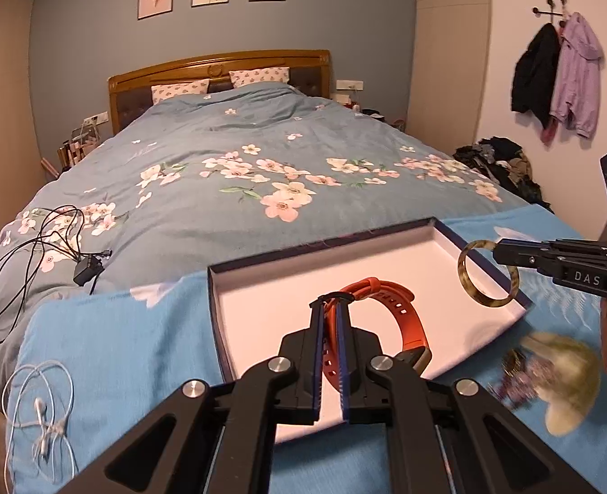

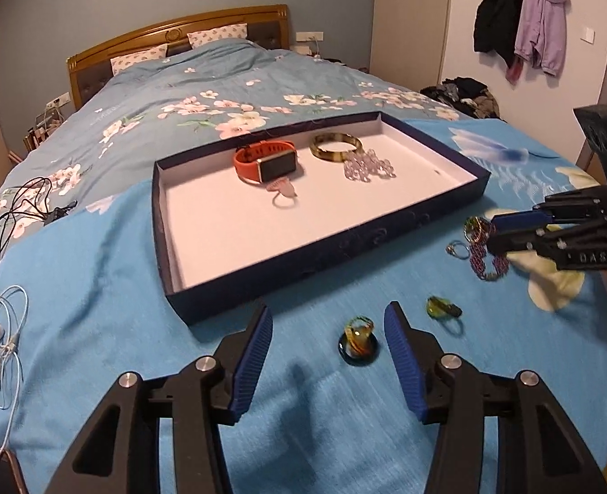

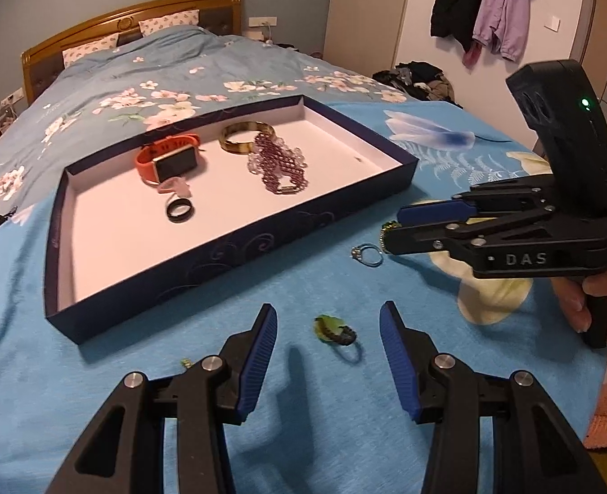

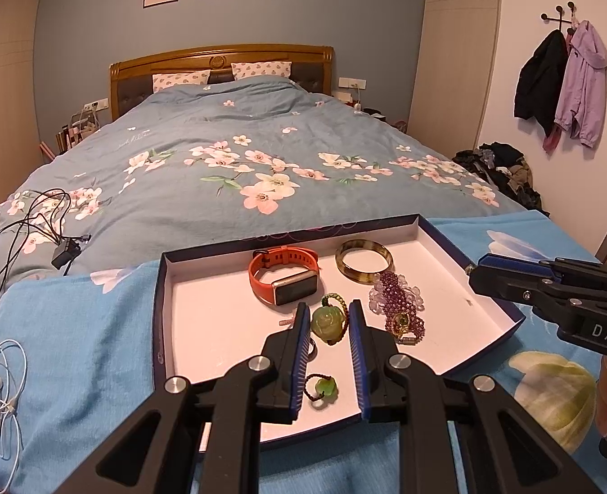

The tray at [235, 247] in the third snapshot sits sixteen centimetres from the camera.
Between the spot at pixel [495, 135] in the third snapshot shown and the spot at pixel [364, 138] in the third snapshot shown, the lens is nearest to the spot at pixel [364, 138] in the third snapshot shown.
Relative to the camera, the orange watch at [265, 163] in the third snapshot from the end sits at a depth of twenty-five centimetres.
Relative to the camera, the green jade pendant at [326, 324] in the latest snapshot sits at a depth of twelve centimetres.
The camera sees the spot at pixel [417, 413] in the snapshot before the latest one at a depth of six centimetres.
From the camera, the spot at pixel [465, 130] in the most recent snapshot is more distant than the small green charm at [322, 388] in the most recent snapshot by one hundred fifty-four centimetres.
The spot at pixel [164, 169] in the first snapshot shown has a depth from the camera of seventy centimetres.
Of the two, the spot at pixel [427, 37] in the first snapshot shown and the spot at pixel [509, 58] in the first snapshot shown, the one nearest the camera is the spot at pixel [509, 58] in the first snapshot shown.
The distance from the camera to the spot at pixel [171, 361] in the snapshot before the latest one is thirteen centimetres.
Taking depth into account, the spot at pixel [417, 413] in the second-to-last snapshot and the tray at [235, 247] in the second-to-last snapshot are thirteen centimetres apart.
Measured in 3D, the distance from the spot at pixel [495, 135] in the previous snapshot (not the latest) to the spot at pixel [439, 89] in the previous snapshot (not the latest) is one hundred thirty centimetres.
